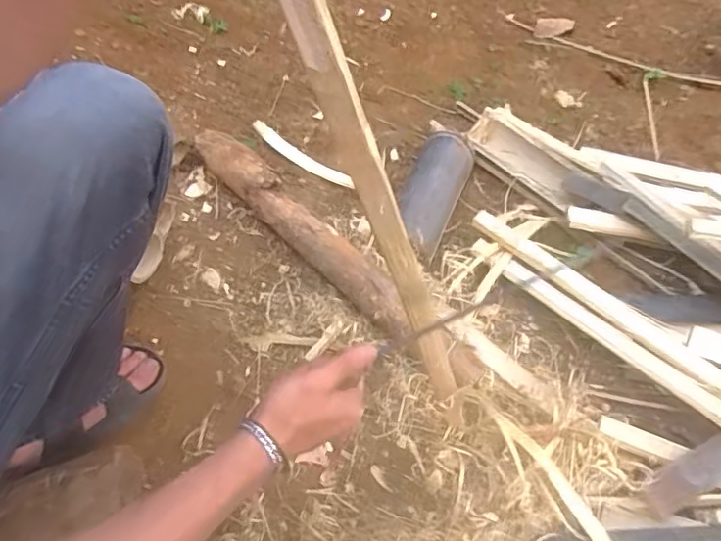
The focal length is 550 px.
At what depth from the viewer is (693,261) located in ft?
2.72

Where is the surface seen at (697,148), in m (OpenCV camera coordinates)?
(0.632, -0.228, 1.026)

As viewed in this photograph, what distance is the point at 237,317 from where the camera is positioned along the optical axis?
80.4 centimetres

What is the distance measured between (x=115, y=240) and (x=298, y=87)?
686mm

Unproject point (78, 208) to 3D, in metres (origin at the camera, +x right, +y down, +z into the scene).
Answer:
(-0.227, -0.050, 0.445)

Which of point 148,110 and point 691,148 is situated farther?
point 691,148

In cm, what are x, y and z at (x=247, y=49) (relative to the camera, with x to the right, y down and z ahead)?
(-22.9, -44.7, 112.3)

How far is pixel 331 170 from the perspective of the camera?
94.4 cm

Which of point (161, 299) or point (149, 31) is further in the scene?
point (149, 31)

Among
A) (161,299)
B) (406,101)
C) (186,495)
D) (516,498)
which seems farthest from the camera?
(406,101)

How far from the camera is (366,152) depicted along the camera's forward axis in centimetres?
38.6

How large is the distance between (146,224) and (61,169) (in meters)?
0.08

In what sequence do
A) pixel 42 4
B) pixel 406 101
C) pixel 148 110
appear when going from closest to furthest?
pixel 42 4 < pixel 148 110 < pixel 406 101

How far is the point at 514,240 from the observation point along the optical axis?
83.5cm

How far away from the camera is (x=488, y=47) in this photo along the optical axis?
1150mm

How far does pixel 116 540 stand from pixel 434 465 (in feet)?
1.42

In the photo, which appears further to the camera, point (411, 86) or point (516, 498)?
point (411, 86)

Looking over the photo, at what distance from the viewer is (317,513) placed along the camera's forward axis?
25.69 inches

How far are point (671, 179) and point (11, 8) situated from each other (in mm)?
977

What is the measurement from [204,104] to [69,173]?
0.63 m

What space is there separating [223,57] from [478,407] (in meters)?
0.82

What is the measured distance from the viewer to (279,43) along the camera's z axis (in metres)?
1.13

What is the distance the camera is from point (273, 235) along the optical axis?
2.845 feet
